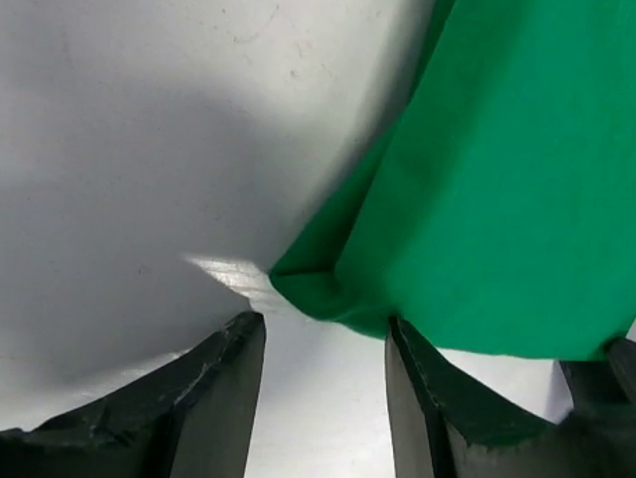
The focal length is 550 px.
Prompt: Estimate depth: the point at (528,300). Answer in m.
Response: Close to 0.206 metres.

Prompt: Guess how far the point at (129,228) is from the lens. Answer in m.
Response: Its depth is about 0.118 metres.

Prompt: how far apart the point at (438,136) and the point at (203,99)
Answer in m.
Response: roughly 0.059 metres

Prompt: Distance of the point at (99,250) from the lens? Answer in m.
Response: Its depth is about 0.116 metres.

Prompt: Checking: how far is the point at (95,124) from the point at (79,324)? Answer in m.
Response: About 0.045 metres apart.

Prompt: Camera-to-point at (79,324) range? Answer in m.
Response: About 0.121 metres.

